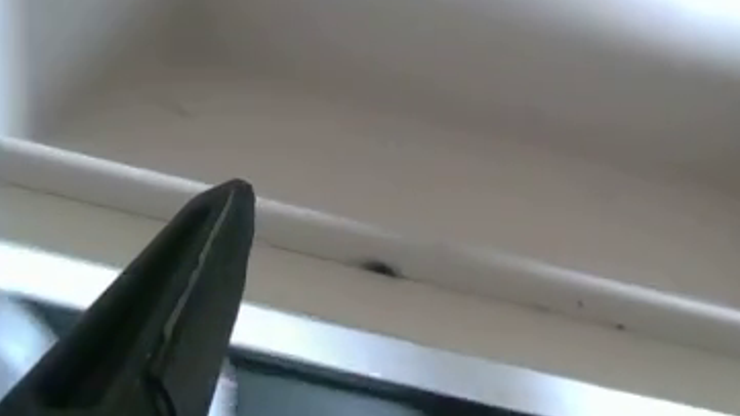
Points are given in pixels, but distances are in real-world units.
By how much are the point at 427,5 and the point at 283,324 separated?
0.638 ft

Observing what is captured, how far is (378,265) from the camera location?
0.761ft

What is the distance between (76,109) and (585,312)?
0.677 feet

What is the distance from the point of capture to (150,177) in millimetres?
244

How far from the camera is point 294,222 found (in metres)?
0.235

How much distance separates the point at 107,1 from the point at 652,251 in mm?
242

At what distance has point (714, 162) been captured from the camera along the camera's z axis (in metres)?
0.331

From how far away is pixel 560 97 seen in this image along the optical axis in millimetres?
338

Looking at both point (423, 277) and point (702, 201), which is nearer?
point (423, 277)

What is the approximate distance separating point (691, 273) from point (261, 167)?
0.171 meters

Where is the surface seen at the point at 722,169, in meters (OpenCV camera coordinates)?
(0.185, -0.021, 0.331)

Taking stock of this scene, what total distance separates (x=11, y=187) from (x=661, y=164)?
0.288m

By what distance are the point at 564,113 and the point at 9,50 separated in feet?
0.788

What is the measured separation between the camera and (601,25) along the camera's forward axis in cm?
32.3

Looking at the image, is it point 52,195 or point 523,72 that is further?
point 523,72

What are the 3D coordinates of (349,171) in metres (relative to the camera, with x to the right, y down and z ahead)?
(-0.007, -0.015, 0.279)

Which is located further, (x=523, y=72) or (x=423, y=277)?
(x=523, y=72)

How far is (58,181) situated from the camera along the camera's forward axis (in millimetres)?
245

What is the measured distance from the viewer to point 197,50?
359 mm

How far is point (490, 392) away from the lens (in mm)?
205

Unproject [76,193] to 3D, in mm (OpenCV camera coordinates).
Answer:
(-99, -5, 245)
